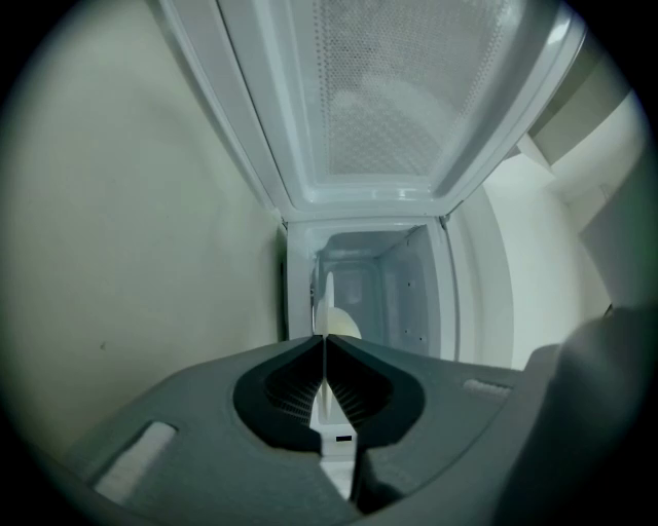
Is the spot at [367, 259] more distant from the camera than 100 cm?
No.
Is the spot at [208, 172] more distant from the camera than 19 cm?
No.
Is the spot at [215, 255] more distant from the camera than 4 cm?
Yes.
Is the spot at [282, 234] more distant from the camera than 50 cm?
No.
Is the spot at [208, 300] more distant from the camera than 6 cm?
Yes.
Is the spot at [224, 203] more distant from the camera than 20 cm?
No.
